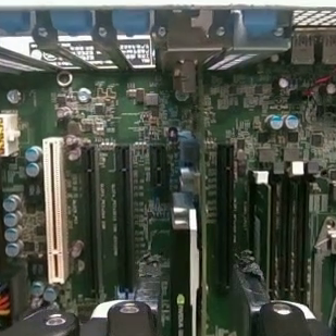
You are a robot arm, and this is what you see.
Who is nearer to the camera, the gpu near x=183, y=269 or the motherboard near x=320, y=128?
The gpu.

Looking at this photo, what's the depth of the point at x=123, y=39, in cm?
14.9 centimetres.

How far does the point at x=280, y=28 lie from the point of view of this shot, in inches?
5.7 inches.

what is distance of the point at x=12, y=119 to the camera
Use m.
0.247 metres.

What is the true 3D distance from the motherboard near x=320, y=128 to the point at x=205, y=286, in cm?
12.0 centimetres.

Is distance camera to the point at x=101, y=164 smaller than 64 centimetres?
Yes.

